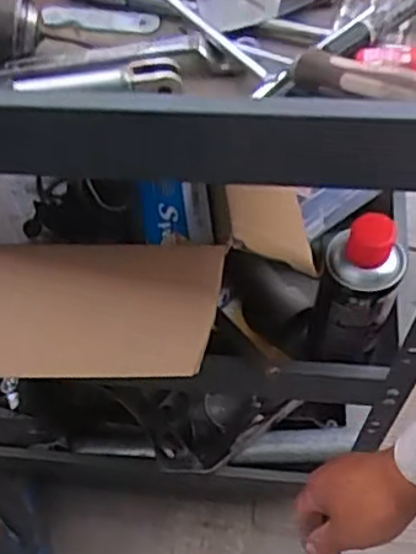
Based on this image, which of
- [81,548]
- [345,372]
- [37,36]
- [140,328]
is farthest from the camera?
[81,548]

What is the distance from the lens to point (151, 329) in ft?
1.892

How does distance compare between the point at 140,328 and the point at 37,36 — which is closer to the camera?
the point at 37,36

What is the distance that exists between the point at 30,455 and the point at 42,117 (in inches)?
24.39

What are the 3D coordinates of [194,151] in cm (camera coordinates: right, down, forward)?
(-0.9, -7.4, 45.0)

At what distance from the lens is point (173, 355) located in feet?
1.876

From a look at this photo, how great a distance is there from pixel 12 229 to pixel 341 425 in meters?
0.490

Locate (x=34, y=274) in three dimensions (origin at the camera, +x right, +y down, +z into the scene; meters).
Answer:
(-0.136, -0.001, 0.561)

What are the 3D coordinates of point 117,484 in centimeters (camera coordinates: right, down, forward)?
(-13.1, 30.0, 100.6)

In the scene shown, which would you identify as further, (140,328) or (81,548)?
(81,548)

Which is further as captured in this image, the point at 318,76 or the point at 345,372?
the point at 345,372

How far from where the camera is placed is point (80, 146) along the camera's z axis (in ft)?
1.491

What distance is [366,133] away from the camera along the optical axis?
42.4 cm

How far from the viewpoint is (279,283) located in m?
0.732

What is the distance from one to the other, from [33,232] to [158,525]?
19.85 inches

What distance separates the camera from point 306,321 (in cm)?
72.8

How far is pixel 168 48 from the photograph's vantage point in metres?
0.512

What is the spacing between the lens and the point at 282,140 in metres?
0.435

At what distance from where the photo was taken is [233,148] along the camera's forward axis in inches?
17.47

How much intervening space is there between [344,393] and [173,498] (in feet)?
1.413

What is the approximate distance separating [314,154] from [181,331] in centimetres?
19.7

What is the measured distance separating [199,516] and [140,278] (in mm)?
553

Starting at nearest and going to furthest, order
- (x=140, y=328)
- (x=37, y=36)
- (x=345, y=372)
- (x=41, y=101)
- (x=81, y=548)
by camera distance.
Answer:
(x=41, y=101)
(x=37, y=36)
(x=140, y=328)
(x=345, y=372)
(x=81, y=548)
